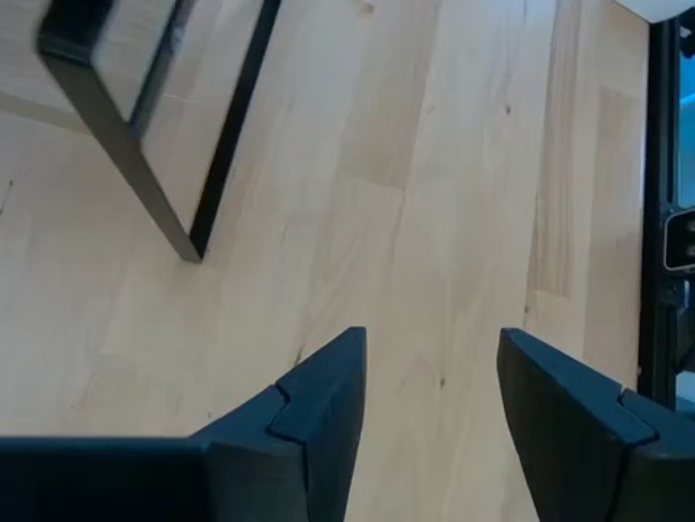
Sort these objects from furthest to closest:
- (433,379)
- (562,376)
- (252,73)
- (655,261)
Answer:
(655,261), (252,73), (433,379), (562,376)

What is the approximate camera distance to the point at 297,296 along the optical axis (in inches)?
10.75

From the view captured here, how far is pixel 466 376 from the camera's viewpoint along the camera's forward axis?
28.1cm

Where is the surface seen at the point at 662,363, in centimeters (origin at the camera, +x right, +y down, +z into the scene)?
(22.1, 7.2, 30.8)

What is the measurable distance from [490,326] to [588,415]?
0.776 ft

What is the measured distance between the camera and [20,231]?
254 millimetres

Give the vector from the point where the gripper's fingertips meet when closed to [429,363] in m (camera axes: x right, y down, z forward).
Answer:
(0.030, 0.041, 0.171)

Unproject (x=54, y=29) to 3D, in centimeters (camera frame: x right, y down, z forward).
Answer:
(-5.7, -4.5, 9.7)

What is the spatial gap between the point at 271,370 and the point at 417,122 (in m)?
0.19

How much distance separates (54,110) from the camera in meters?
0.13

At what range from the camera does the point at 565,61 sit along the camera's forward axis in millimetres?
356

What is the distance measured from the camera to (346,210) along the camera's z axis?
0.954ft

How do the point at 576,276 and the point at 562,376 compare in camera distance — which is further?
the point at 576,276

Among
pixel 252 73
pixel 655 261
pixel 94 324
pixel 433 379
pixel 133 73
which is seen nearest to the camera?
pixel 133 73

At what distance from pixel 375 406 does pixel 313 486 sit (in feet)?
0.70

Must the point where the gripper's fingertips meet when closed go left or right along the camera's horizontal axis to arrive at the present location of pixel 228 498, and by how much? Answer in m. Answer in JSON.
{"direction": "left", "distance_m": 0.029}

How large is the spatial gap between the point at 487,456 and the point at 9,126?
0.32 metres

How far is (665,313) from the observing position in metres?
0.32

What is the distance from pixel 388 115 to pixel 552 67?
0.482 feet

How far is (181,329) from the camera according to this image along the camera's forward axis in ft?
0.84

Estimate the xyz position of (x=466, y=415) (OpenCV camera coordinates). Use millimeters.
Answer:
(72, 93, 276)

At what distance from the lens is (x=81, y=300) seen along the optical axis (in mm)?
251

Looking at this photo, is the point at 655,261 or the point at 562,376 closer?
the point at 562,376

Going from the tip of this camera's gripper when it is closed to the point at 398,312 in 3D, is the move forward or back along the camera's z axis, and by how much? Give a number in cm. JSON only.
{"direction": "forward", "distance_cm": 17.4}

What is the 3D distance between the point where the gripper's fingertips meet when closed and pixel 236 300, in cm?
17.7

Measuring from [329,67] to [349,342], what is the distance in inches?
10.27

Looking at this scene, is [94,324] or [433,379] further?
[433,379]
